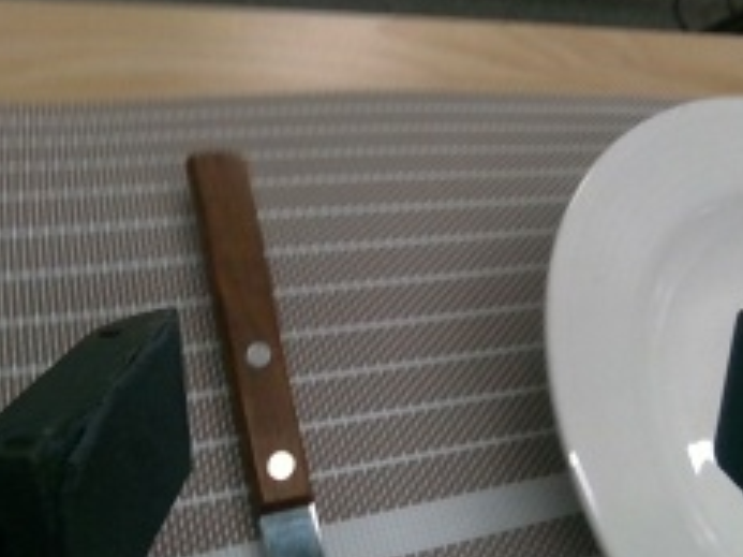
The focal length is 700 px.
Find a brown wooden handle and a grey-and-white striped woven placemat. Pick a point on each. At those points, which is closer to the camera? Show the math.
Brown wooden handle: pixel (220, 172), depth ≈ 19.0 cm
Grey-and-white striped woven placemat: pixel (413, 185), depth ≈ 22.6 cm
Comparison: 19.0 < 22.6
Closer: brown wooden handle
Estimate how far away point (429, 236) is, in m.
0.22
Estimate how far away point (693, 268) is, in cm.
21.3
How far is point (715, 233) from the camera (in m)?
0.22
